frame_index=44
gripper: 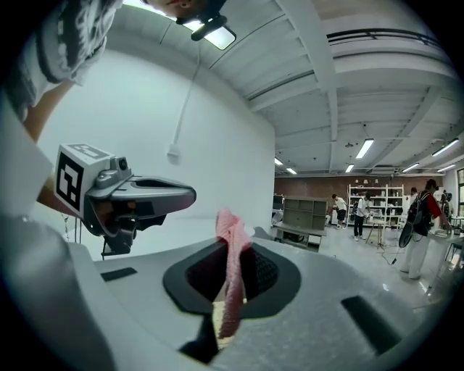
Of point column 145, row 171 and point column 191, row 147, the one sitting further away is point column 191, row 147.
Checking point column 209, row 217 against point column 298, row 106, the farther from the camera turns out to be point column 298, row 106.
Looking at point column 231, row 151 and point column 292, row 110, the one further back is point column 292, row 110.
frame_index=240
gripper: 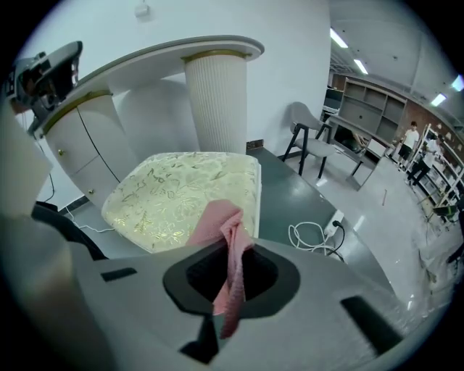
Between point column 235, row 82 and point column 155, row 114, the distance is 0.7 m.
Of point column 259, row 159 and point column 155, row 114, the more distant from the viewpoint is point column 259, row 159.
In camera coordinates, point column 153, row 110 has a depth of 0.6 m.
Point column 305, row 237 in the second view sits 0.5 m from the camera.
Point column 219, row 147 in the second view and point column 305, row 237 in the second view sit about 0.7 m from each other.
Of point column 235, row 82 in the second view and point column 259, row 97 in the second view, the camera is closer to point column 235, row 82 in the second view.
